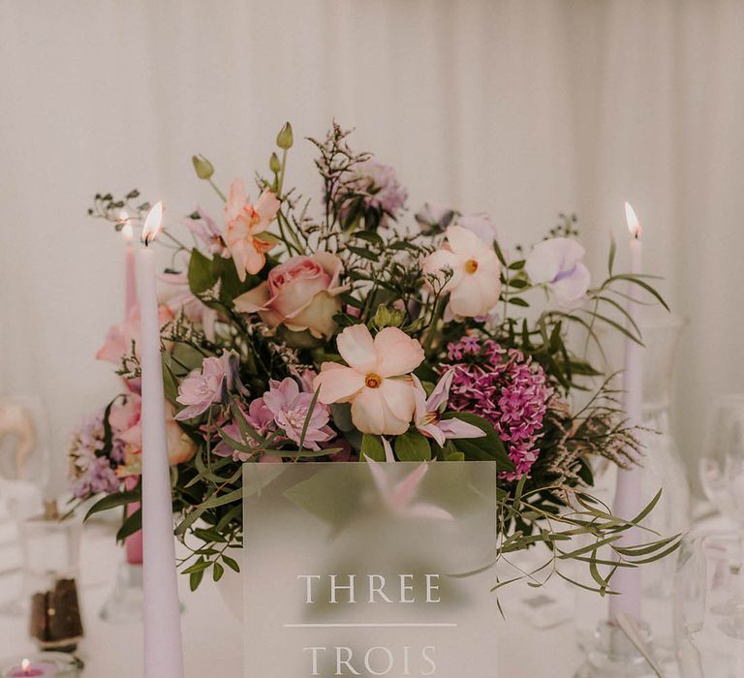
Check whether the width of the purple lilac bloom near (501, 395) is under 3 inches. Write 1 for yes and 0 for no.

1

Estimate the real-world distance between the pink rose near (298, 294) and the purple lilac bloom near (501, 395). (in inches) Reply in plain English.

As the crow flies, the pink rose near (298, 294) to the purple lilac bloom near (501, 395) is 5.7 inches.

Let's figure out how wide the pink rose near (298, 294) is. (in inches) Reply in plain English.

To grasp the pink rose near (298, 294), the gripper must open about 2.8 inches.

